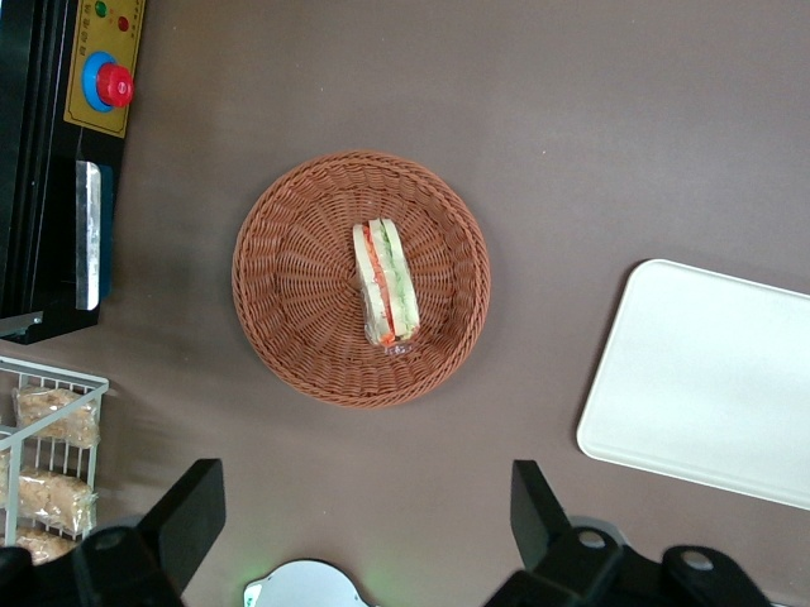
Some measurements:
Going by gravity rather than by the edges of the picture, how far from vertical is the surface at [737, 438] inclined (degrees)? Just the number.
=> 90
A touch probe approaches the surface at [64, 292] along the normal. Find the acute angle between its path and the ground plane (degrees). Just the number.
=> 2
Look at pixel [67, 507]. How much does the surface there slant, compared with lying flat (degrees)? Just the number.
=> 5
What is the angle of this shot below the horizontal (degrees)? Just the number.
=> 79
